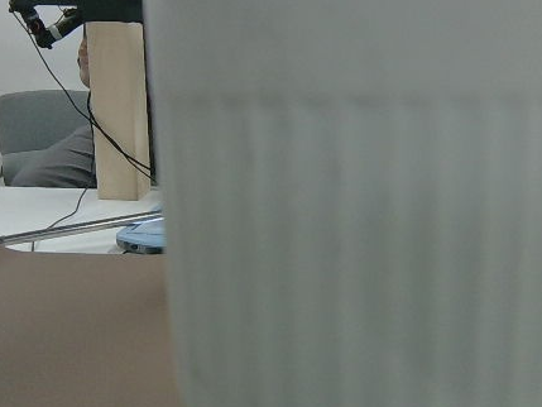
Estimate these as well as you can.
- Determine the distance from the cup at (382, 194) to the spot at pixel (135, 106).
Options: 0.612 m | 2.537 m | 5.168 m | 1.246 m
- 1.246 m
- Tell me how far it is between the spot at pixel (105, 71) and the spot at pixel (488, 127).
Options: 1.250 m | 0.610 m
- 1.250 m
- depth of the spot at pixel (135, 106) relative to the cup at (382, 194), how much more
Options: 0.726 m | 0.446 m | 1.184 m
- 1.184 m
